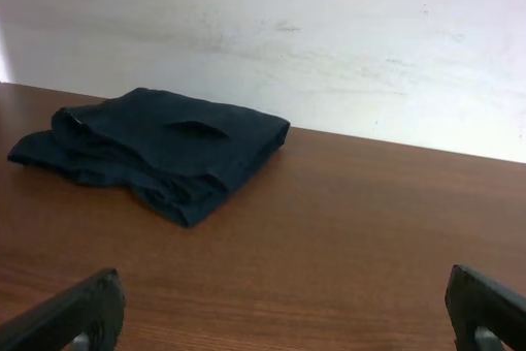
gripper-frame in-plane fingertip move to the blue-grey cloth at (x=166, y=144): left by 6.2 inches and down by 3.6 inches
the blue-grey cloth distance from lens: 16.9 inches
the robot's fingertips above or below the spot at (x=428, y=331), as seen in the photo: above
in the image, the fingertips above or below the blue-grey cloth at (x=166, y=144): below
